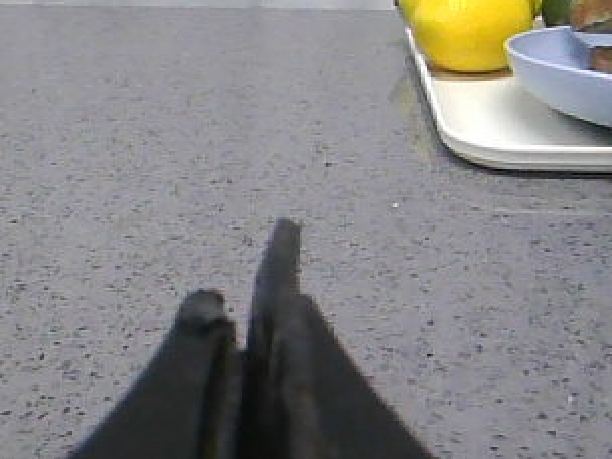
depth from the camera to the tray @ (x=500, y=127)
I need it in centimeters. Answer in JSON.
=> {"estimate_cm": 50.4}
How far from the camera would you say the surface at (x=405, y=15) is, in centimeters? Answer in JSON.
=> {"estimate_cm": 63.4}
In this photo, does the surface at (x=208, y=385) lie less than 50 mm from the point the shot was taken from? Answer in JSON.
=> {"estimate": false}
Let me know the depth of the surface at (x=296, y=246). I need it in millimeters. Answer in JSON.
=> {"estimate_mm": 190}
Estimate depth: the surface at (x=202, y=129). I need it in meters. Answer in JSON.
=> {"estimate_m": 0.505}
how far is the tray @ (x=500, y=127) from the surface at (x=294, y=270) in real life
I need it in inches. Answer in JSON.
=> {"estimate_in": 15.4}
